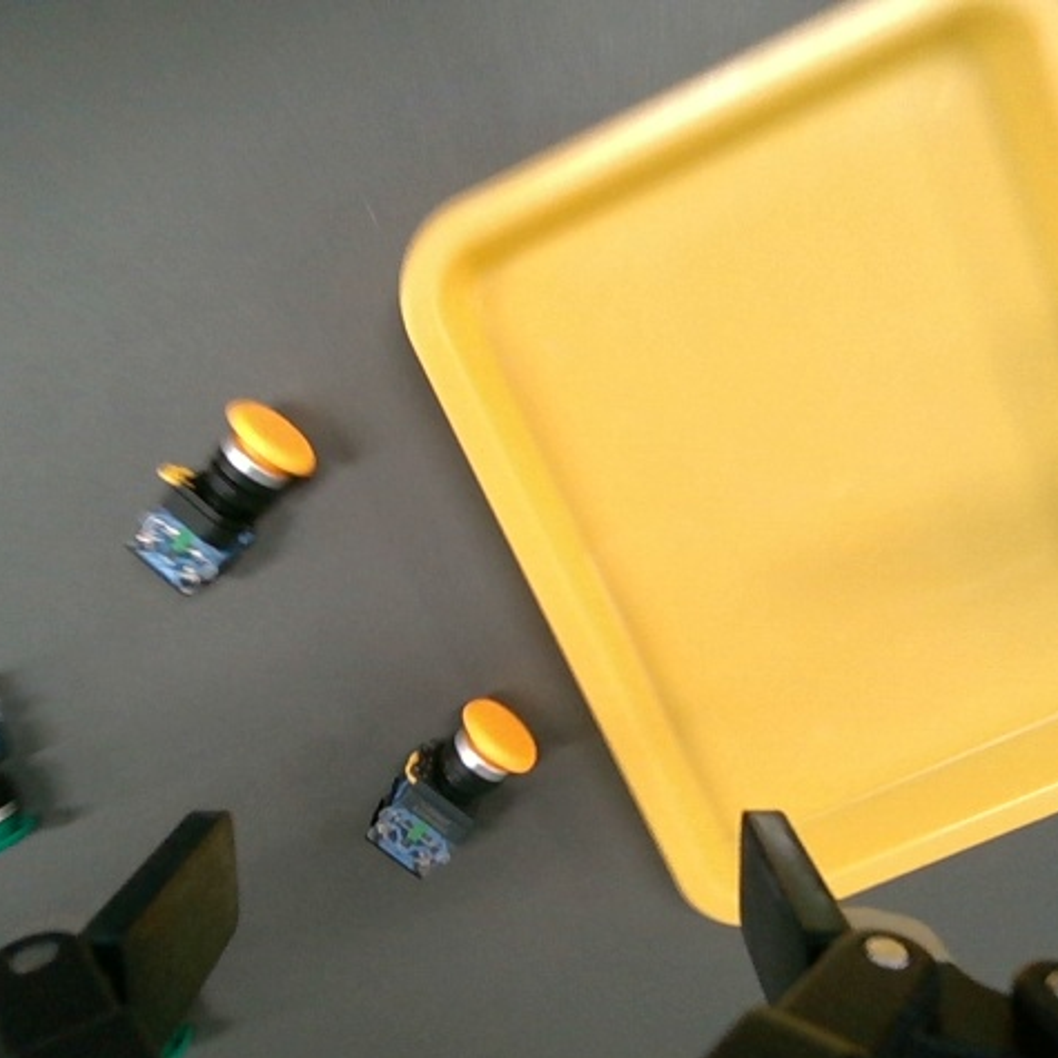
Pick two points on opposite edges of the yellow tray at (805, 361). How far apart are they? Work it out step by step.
Real size ≈ 33.2 cm
Opposite edges: (707, 76), (1013, 827)
Apparent size = √((1013 − 707)² + (827 − 76)²) = 811 px
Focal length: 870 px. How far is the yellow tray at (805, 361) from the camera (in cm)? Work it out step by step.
Distance = focal length × real size / apparent size = 870 × 33.2 / 811 = 35.6 cm
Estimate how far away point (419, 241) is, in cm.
31.8
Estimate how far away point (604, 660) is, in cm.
35.6
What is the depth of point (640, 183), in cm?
33.2
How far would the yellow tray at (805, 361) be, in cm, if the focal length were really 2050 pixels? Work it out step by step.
Distance = focal length × real size / apparent size = 2050 × 33.2 / 811 = 83.9 cm
